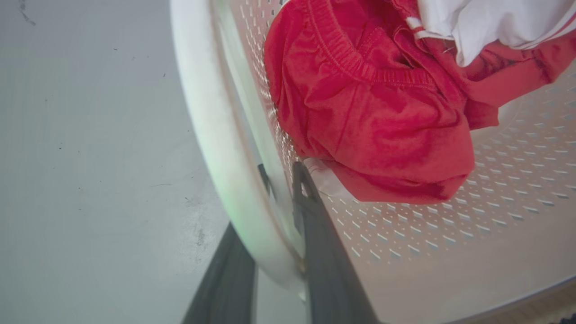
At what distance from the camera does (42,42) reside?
22.0cm

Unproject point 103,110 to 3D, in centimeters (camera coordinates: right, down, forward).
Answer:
(-20.1, -4.9, 23.6)

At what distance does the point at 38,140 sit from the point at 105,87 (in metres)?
0.109

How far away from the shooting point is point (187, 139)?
22.6 centimetres

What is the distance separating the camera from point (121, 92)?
9.17 inches

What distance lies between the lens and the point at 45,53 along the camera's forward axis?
0.223 metres

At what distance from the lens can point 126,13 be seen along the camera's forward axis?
215 mm

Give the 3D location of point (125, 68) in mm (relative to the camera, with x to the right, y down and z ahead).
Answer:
(-170, -91, 228)

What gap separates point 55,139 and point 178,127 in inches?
5.99

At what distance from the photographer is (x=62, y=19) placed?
0.706ft

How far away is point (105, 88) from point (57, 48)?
2.61 inches

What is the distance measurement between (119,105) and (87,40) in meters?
0.073

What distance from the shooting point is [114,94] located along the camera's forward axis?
0.234 meters

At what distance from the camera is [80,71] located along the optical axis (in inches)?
9.00
